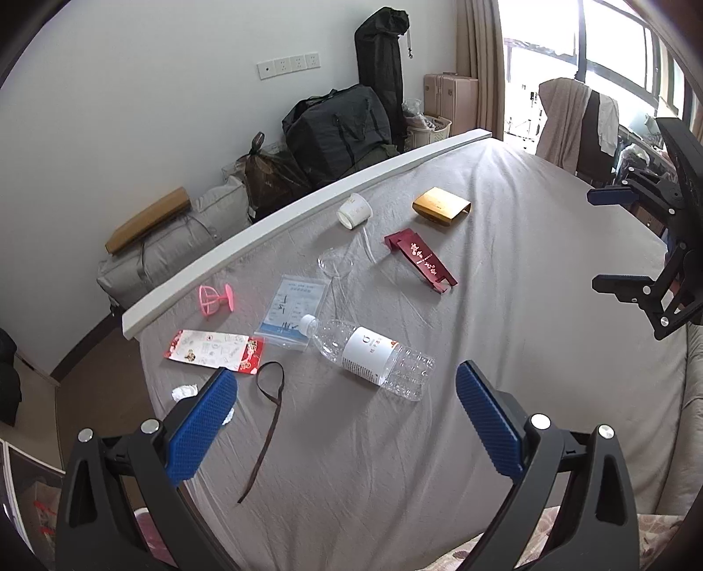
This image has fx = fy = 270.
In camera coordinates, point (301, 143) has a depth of 107.6 centimetres.
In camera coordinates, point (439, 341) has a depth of 39.9 centimetres.
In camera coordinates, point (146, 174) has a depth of 83.4 centimetres.
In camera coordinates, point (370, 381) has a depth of 37.2 centimetres.
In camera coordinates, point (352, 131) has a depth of 110.2 centimetres.
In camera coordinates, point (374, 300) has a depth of 46.1 centimetres.
